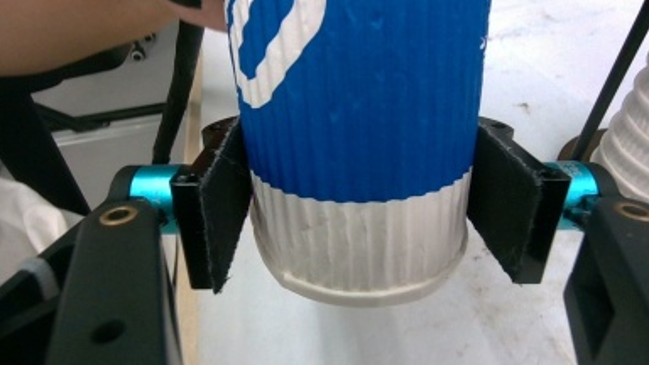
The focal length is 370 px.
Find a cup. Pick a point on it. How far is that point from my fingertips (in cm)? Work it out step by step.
Where the fingertips would meet: at (353, 183), depth ~ 11.2 cm
Cup: at (357, 32), depth ~ 6.7 cm
Ahead = object depth - fingertip depth = 6.7 - 11.2 = -4.5 cm
Right of the fingertips ~ -0.3 cm
Down from the fingertips ~ -3.0 cm
Total distance = sqrt(ahead**2 + right**2 + down**2) = sqrt((-4.5)**2 + (-0.3)**2 + (-3.0)**2) = 5.4 cm
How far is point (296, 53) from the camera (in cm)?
7.1
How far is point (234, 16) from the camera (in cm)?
7.7
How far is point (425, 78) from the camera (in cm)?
7.2
